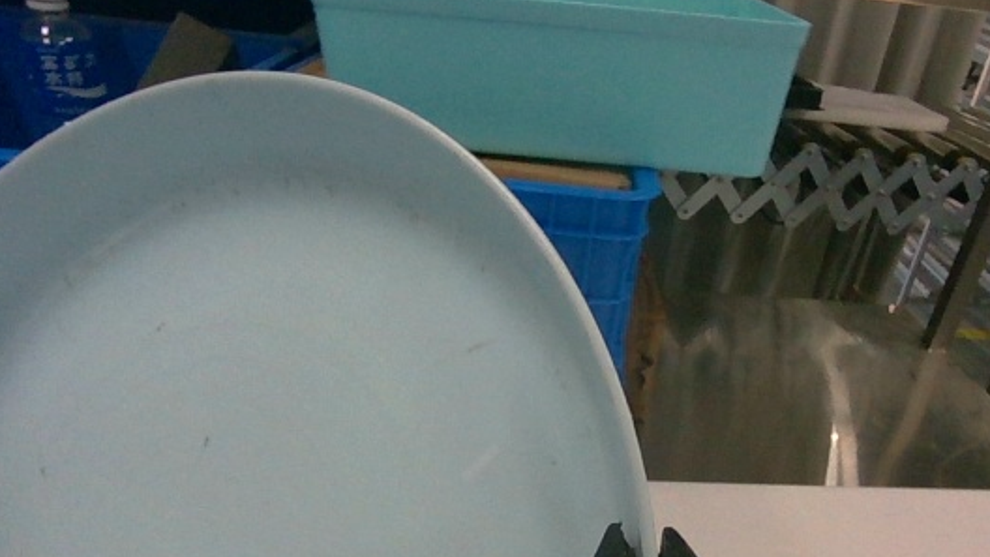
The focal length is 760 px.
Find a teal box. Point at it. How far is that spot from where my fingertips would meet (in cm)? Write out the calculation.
Where the fingertips would meet: at (637, 552), depth ≈ 10.1 cm
Teal box: at (527, 64), depth ≈ 51.6 cm
Forward = object depth - fingertip depth = 51.6 - 10.1 = 41.5 cm
Right of the fingertips ≈ -3.8 cm
Down from the fingertips ≈ -24.1 cm
Straight-line distance = √(forward² + right² + down²) = √(41.5² + (-3.8)² + (-24.1)²) = 48.1 cm
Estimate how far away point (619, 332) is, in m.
0.56
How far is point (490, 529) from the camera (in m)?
0.12
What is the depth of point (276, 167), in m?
0.14
